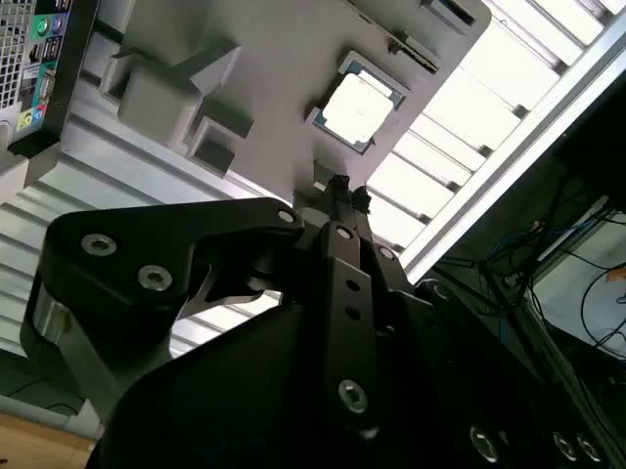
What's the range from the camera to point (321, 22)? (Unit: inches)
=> 10.8 inches or so.
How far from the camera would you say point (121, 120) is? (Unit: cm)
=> 17.3 centimeters.
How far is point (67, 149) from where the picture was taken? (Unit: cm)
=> It's 33.5 centimeters away.
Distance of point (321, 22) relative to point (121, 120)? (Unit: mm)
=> approx 168 millimeters
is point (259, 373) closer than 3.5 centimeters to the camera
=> no
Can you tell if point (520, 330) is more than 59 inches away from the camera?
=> no
